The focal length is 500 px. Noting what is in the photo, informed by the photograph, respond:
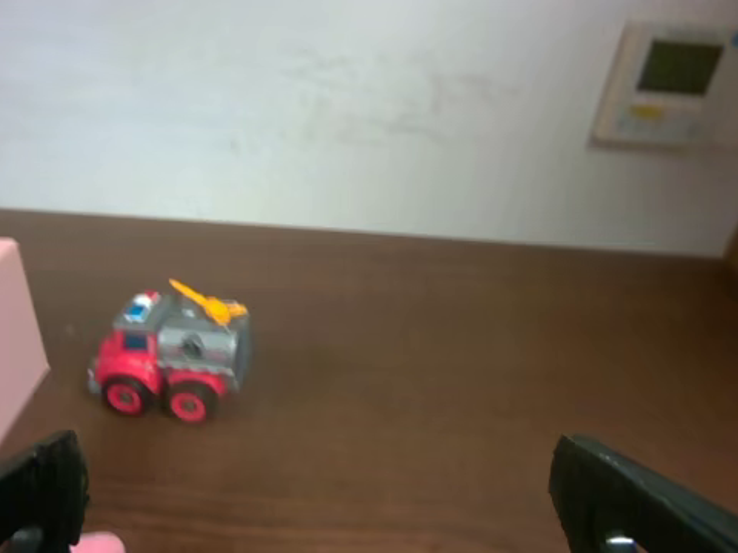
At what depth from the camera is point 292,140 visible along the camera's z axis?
58.1cm

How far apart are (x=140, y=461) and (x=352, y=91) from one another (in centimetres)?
43.9

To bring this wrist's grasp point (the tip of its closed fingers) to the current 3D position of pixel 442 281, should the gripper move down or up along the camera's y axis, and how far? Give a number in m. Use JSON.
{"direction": "up", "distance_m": 0.029}

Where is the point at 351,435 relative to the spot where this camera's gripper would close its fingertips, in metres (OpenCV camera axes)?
(-0.004, 0.071, 0.236)

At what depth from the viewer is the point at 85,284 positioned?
451 millimetres

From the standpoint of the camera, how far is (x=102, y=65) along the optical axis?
52.0 centimetres

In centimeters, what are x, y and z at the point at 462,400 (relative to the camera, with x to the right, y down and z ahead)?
(6.8, 9.2, 37.8)

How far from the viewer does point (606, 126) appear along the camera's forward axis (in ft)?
2.007

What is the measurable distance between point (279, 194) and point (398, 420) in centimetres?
35.6

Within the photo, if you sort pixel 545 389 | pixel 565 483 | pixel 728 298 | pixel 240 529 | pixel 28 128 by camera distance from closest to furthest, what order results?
pixel 565 483 < pixel 240 529 < pixel 545 389 < pixel 28 128 < pixel 728 298

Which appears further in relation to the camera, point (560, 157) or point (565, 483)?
point (560, 157)

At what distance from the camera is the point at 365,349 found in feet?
1.379

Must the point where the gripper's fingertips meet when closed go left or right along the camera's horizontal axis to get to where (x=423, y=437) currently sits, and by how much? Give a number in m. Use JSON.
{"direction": "right", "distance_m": 0.045}

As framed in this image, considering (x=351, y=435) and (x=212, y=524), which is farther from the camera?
(x=351, y=435)

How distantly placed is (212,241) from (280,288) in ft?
0.420

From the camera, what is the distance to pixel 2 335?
11.28 inches

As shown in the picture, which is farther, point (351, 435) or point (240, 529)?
point (351, 435)

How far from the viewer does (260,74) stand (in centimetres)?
54.3

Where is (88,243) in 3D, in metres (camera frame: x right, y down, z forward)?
(-0.309, -0.036, 0.522)

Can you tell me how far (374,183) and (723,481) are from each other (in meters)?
0.432

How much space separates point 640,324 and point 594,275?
10.4cm

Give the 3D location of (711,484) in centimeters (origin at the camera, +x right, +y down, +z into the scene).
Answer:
(22.0, 13.5, 34.1)

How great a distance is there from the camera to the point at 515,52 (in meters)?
0.562

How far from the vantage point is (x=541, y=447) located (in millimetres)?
347

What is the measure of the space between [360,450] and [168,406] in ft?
0.421

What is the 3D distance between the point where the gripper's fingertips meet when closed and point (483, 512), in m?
0.235

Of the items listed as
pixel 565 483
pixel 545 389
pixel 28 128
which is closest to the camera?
pixel 565 483
